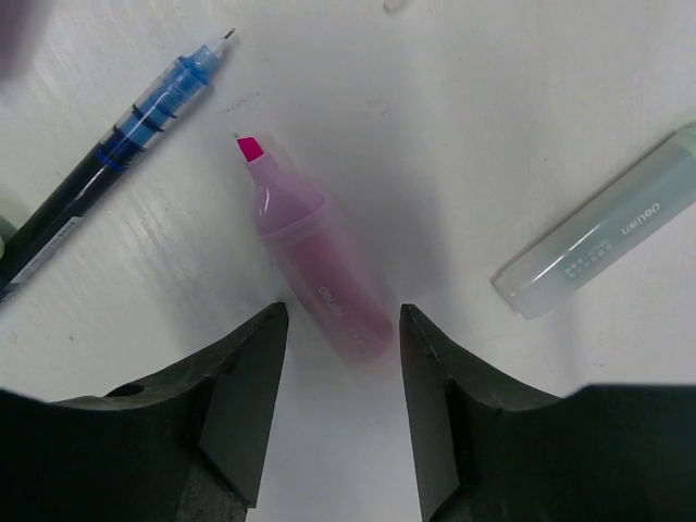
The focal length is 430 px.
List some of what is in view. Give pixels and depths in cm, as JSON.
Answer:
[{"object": "white table", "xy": [522, 98], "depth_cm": 12.6}]

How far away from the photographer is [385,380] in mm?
171

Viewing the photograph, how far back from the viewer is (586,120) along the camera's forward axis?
0.133 metres

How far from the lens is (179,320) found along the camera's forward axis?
0.470 ft

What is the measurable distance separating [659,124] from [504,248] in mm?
63

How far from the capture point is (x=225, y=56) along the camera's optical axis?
0.109 metres

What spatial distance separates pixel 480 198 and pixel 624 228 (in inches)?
1.96

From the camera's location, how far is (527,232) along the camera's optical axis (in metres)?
0.149

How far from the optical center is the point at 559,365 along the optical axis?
18.5 cm

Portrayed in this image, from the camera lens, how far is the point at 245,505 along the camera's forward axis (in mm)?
100

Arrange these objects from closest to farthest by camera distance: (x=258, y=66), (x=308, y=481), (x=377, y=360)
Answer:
(x=258, y=66), (x=377, y=360), (x=308, y=481)

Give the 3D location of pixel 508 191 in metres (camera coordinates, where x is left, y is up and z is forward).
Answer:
(-0.050, 0.022, 0.140)

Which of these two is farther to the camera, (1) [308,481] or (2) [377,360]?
(1) [308,481]

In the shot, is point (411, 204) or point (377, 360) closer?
point (411, 204)

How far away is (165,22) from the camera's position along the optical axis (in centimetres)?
10.3

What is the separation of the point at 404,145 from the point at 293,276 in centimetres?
5.4

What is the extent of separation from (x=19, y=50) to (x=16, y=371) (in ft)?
0.338

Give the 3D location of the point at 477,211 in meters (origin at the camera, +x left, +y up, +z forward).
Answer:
(-0.040, 0.015, 0.142)
